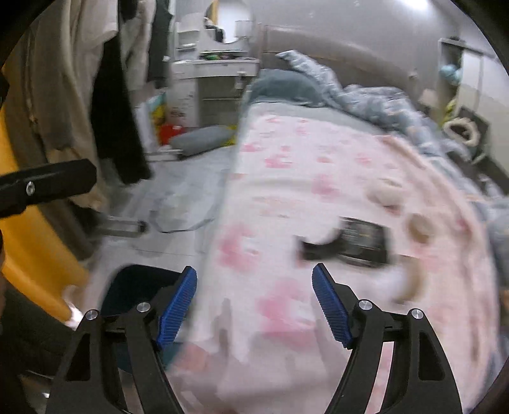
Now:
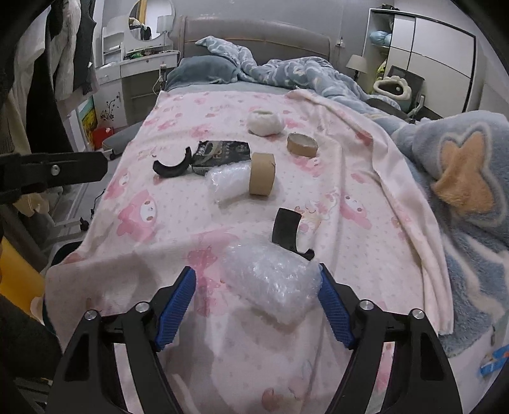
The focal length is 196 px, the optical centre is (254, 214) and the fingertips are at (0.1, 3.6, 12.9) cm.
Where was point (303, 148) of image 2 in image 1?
[423, 237]
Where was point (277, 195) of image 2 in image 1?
[417, 298]
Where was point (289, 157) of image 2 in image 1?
[411, 245]
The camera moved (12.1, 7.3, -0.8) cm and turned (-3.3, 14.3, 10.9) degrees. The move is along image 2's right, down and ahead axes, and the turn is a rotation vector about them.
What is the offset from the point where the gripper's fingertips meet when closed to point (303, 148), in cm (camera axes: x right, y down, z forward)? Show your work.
Same point in image 1: (423, 237)
Lens distortion: large, but it mostly cancels out here
With the camera's turn undone = (423, 237) rotated by (3.3, -14.3, -10.9) degrees = (352, 200)
Disparity in y = 200 - 148 = 52 px
Pixels from centre = 200 - 214 = -14 px
Depth = (focal length × move down - pixels from centre × move ahead) / disparity = (196 × 7.3 - (-14) × (-0.8)) / 52 = (1430.8 - 11.2) / 52 = 1419.6 / 52 = 27.3 cm
Right of the camera ≈ 7.3 cm
Down from the camera ≈ -9.8 cm
From the fingertips = (right, down, depth) - fingertips = (7.3, -9.8, 27.3) - (0.1, 3.6, 12.9) = (7.2, -13.4, 14.4) cm
Between the fingers? no
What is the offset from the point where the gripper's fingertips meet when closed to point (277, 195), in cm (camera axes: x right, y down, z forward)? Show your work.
Same point in image 1: (417, 298)
Lens distortion: too large to triangulate
Depth ≈ 20.6 cm
Right of the camera = (x - centre x) × depth / focal length = (277 - 254) × 20.6 / 196 = 2.4 cm
Down from the camera = (y - centre y) × depth / focal length = (195 - 214) × 20.6 / 196 = -2.0 cm
From the fingertips = (right, down, depth) - fingertips = (2.4, -2.0, 20.6) - (0.1, 3.6, 12.9) = (2.3, -5.6, 7.7) cm
Between the fingers? no
